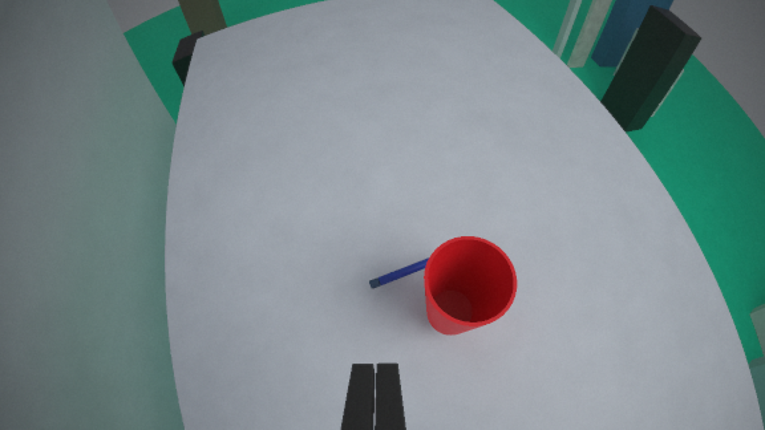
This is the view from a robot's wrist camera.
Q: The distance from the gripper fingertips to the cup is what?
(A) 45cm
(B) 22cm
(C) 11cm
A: B
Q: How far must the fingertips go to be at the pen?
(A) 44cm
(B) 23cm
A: B
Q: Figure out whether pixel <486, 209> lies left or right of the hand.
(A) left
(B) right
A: B
